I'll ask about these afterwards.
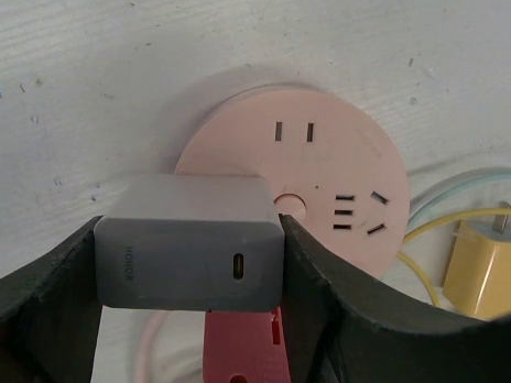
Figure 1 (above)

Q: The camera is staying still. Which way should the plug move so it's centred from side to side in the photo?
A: Left.
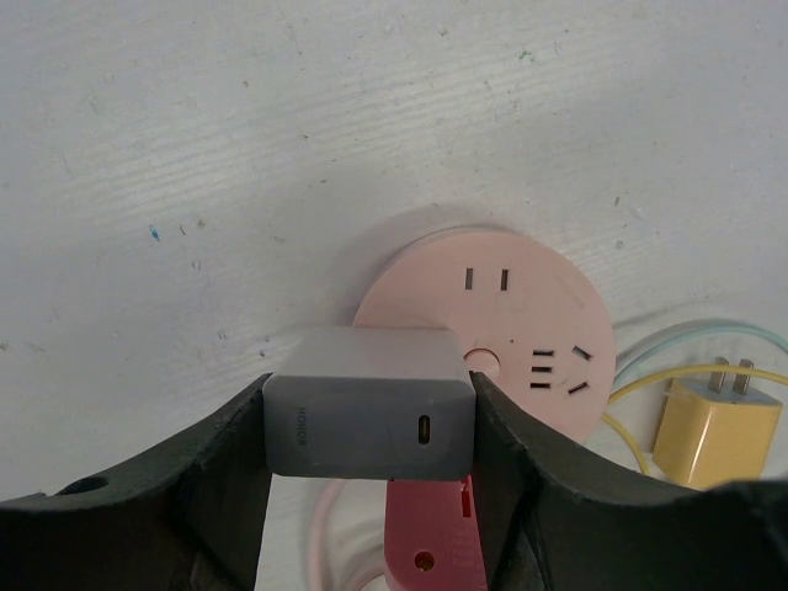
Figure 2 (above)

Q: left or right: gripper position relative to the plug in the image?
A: Left.
